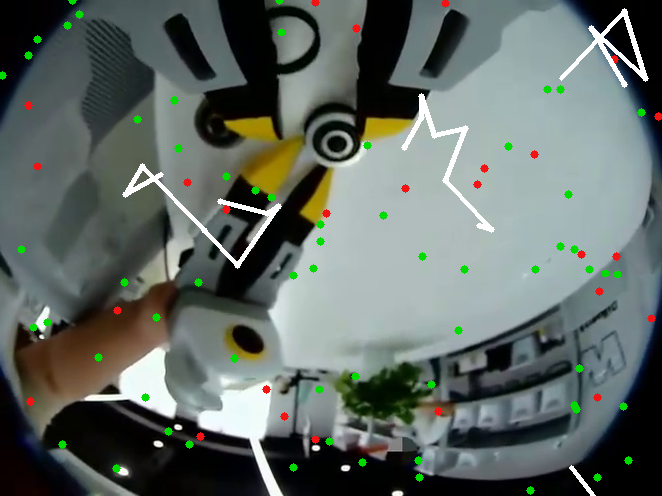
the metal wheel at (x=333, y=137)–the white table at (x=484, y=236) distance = 21.8 centimeters.
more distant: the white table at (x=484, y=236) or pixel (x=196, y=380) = The white table at (x=484, y=236).
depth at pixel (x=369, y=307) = 39.2 centimeters.
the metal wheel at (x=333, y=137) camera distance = 12.8 centimeters.
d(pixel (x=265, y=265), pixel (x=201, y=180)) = 10.6 centimeters.
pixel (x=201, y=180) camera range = 18.0 centimeters.
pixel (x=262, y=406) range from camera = 363.7 centimeters.
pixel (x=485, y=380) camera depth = 151.7 centimeters.
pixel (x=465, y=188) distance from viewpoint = 16.8 centimeters.
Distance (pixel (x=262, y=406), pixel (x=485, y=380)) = 426.1 centimeters.
